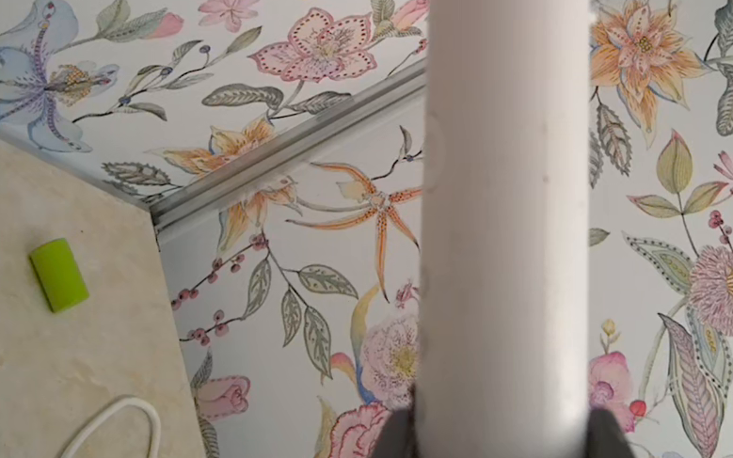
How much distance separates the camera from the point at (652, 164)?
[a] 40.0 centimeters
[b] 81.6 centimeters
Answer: [b] 81.6 centimeters
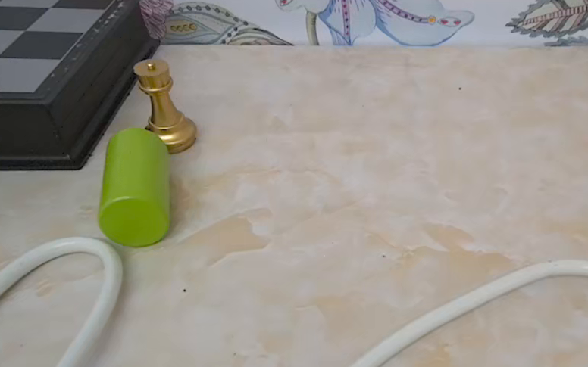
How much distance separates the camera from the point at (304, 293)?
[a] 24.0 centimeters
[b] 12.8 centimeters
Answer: [a] 24.0 centimeters
